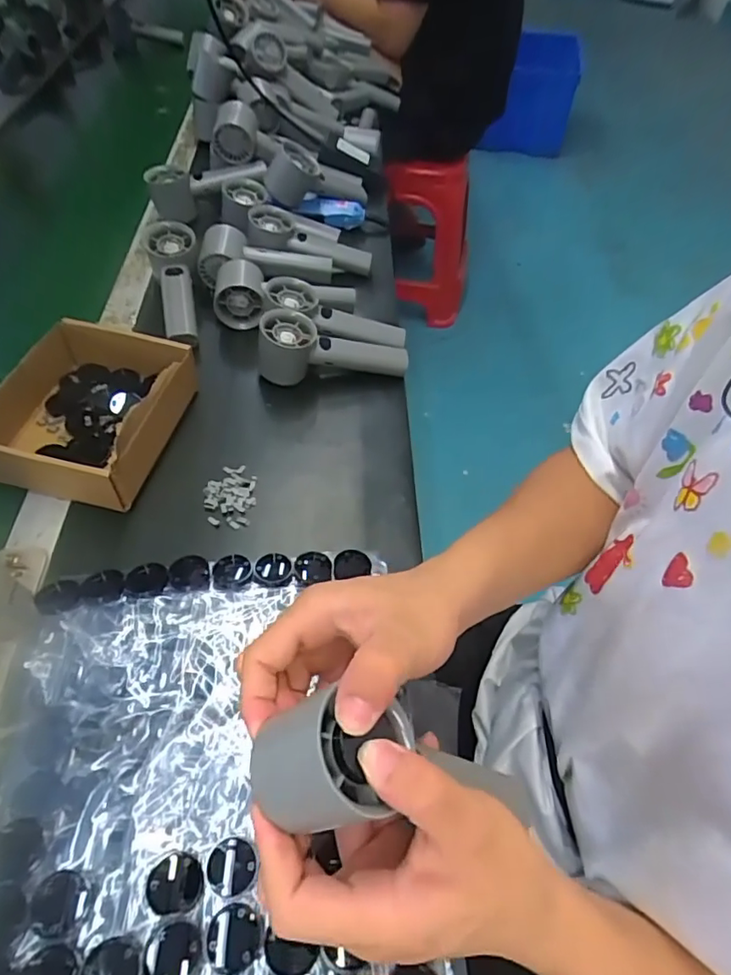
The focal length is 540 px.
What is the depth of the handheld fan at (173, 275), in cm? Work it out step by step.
Opposite edges: (169, 220), (171, 339)
Physical size: about 13.5 cm
Size in the image = sqrt((171 - 169)^2 + (339 - 220)^2) = 119 px
Depth = focal length * physical size / size in the image = 540 * 13.5 / 119 = 61.3 cm
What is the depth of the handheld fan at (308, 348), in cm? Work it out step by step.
Opposite edges: (258, 351), (406, 351)
Physical size: about 15.7 cm
Size in the image = 406 - 258 = 148 px
Depth = focal length * physical size / size in the image = 540 * 15.7 / 148 = 57.3 cm
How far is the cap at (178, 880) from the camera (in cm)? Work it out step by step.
Opposite edges: (174, 852), (174, 914)
Physical size: about 3.5 cm
Size in the image = 914 - 852 = 62 px
Depth = focal length * physical size / size in the image = 540 * 3.5 / 62 = 30.5 cm
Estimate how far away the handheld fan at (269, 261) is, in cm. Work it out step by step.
Opposite edges: (197, 268), (332, 260)
Physical size: about 16.5 cm
Size in the image = sqrt((332 - 197)^2 + (268 - 260)^2) = 135 px
Depth = focal length * physical size / size in the image = 540 * 16.5 / 135 = 66.0 cm
